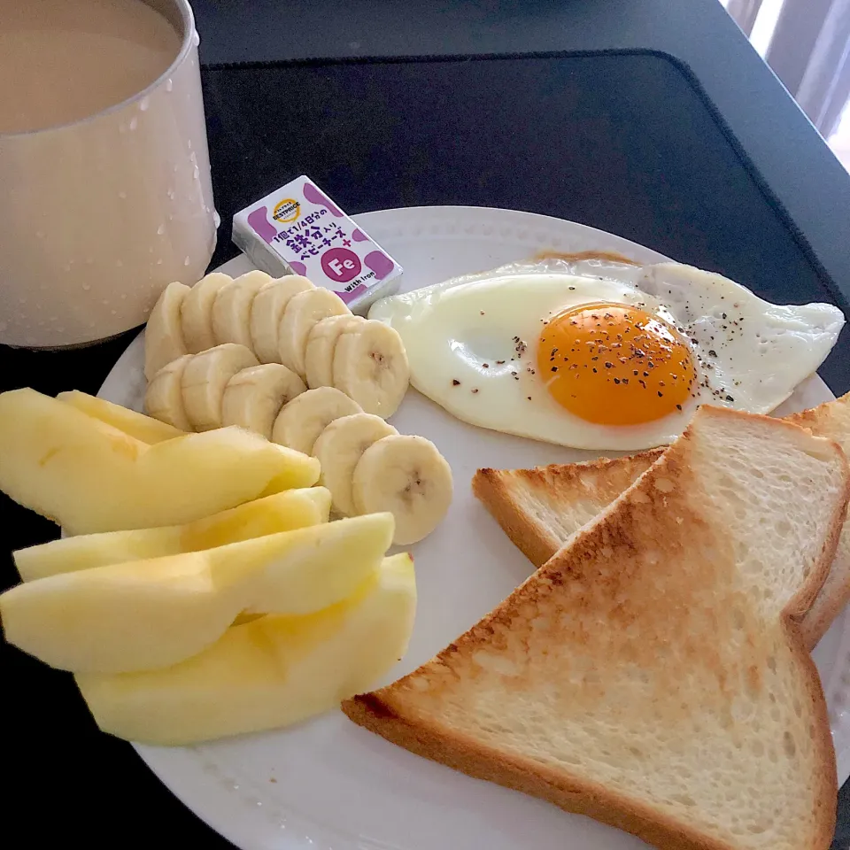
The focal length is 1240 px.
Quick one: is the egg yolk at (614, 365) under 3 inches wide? yes
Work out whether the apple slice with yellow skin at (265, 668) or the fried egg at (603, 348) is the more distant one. the fried egg
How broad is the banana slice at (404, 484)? 1.0 inches
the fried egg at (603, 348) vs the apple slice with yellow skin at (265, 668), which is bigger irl the fried egg
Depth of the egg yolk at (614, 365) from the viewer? 13.8 inches
